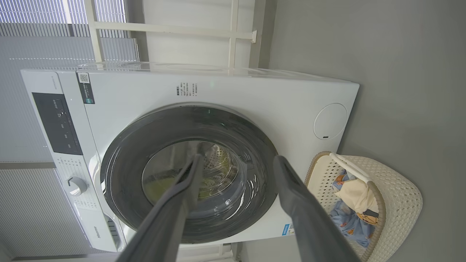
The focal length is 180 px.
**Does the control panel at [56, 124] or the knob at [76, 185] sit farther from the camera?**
The knob is deeper.

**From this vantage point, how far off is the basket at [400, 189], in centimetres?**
The depth is 33.0 cm.

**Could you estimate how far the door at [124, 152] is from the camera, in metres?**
About 0.390 m.

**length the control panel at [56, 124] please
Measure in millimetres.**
About 142 mm, I think.

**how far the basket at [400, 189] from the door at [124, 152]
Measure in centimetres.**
~56.6 cm

